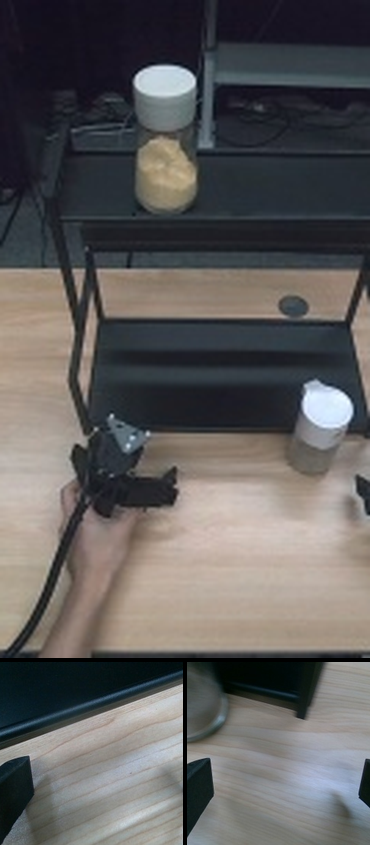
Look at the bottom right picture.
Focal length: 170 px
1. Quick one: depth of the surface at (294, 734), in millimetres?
Around 185 millimetres
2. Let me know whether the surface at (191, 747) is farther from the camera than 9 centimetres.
Yes
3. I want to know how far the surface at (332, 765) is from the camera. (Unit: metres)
Around 0.169 metres
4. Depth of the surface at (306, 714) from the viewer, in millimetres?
Around 190 millimetres
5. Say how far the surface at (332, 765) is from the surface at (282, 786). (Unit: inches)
Around 2.2 inches
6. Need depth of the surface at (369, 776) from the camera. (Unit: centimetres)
Around 9.5 centimetres
